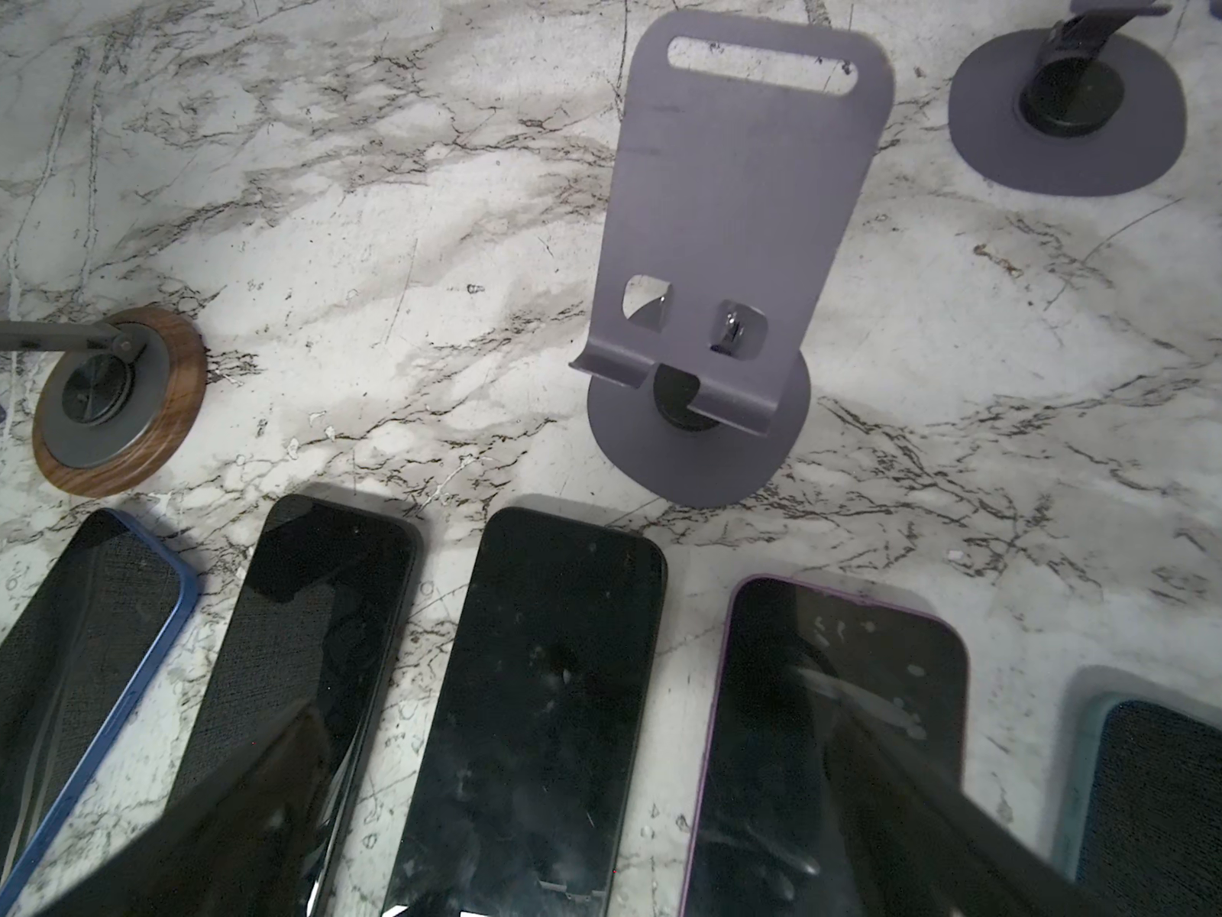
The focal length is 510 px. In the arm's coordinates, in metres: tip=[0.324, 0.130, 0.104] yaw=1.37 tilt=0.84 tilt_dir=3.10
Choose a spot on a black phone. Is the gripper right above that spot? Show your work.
Black phone: at (542, 700)
Going straight down, the gripper lands at: (628, 701)
Gap right in the picture ≈ -0.029 m
Gap up in the picture ≈ -0.001 m
Picture right, in the arm's axes = (cos(yaw), sin(yaw)) = (cos(1.37), sin(1.37)) = (0.199, 0.980)
Picture up, in the arm's axes = (-sin(yaw), cos(yaw)) = (-0.980, 0.199)
Move = gap right * picture right + gap up * picture up = -0.029 * (0.199, 0.980) + (-0.001) * (-0.980, 0.199) = (-0.005, -0.029) m
Target = tip + move = (0.324, 0.130) + (-0.005, -0.029) = (0.319, 0.101) m
Length of the move = sqrt((-0.005)^2 + (-0.029)^2) = 0.029 m
Lined up (within 0.02 m)? 0.029 >= 0.02, so no
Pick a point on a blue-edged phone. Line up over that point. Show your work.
Blue-edged phone: at (64, 659)
Going straight down, the gripper lands at: (628, 701)
Gap right in the picture ≈ -0.244 m
Gap up in the picture ≈ 0.009 m
Picture right, in the arm's axes = (cos(yaw), sin(yaw)) = (cos(1.37), sin(1.37)) = (0.199, 0.980)
Picture up, in the arm's axes = (-sin(yaw), cos(yaw)) = (-0.980, 0.199)
Move = gap right * picture right + gap up * picture up = -0.244 * (0.199, 0.980) + 0.009 * (-0.980, 0.199) = (-0.057, -0.237) m
Target = tip + move = (0.324, 0.130) + (-0.057, -0.237) = (0.267, -0.107) m
Length of the move = sqrt((-0.057)^2 + (-0.237)^2) = 0.244 m
Lined up already (within 0.02 m)? 0.244 >= 0.02, so no
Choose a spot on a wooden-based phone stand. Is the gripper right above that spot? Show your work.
Wooden-based phone stand: at (117, 405)
Going straight down, the gripper lands at: (628, 701)
Gap right in the picture ≈ -0.244 m
Gap up in the picture ≈ 0.116 m
Picture right, in the arm's axes = (cos(yaw), sin(yaw)) = (cos(1.37), sin(1.37)) = (0.199, 0.980)
Picture up, in the arm's axes = (-sin(yaw), cos(yaw)) = (-0.980, 0.199)
Move = gap right * picture right + gap up * picture up = -0.244 * (0.199, 0.980) + 0.116 * (-0.980, 0.199) = (-0.162, -0.216) m
Target = tip + move = (0.324, 0.130) + (-0.162, -0.216) = (0.162, -0.086) m
Length of the move = sqrt((-0.162)^2 + (-0.216)^2) = 0.270 m
Lined up (within 0.02 m)? 0.270 >= 0.02, so no
